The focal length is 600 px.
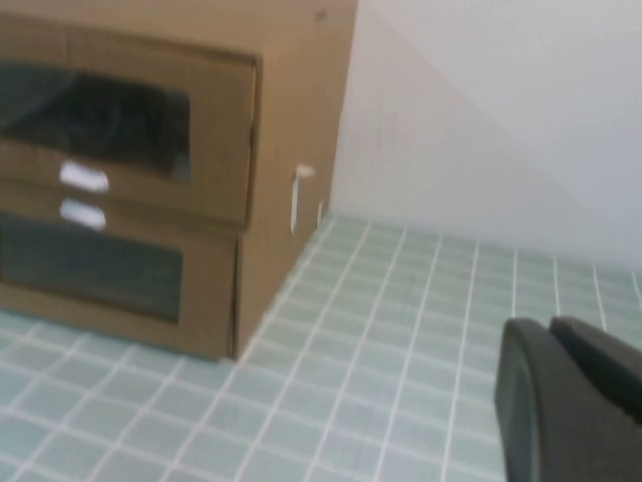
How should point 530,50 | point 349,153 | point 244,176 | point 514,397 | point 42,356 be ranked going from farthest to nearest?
point 349,153
point 530,50
point 42,356
point 244,176
point 514,397

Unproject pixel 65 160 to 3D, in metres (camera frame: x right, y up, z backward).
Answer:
(-0.200, 0.071, -0.494)

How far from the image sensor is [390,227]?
83.4cm

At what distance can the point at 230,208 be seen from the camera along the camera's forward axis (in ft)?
1.55

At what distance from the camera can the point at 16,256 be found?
0.56 m

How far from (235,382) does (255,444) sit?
0.07m

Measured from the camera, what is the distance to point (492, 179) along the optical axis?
2.538 feet

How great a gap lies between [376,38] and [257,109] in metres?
0.35

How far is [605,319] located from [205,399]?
17.83 inches

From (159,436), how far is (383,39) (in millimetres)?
512

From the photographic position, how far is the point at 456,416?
52.6 centimetres

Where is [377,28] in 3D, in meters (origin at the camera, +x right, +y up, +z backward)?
(0.077, 0.261, -0.725)

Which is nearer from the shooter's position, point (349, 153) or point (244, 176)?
point (244, 176)

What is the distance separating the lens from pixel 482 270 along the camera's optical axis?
754mm

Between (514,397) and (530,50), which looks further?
(530,50)

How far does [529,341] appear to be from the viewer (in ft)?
0.33

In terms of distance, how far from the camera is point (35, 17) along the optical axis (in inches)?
17.52

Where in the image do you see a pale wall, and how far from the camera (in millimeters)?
[480,121], 742 millimeters
